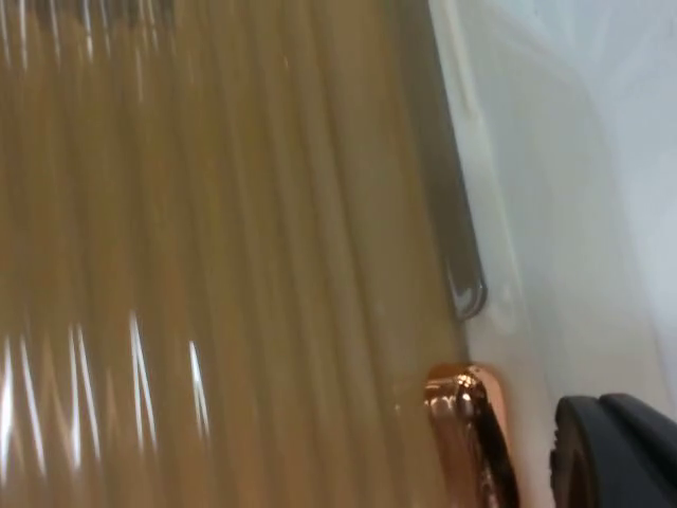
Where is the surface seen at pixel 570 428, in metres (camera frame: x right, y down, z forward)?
(0.045, 0.032, 0.130)

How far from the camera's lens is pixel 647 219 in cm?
24.1

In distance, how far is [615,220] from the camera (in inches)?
9.63

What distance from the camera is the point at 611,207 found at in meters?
0.24

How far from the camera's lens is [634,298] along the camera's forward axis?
24.0 centimetres

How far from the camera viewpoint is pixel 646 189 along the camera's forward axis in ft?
0.79

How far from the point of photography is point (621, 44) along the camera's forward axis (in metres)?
0.25

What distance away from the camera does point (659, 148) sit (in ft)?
0.78

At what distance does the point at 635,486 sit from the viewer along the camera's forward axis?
10.9 centimetres

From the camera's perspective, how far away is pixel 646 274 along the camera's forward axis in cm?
23.9
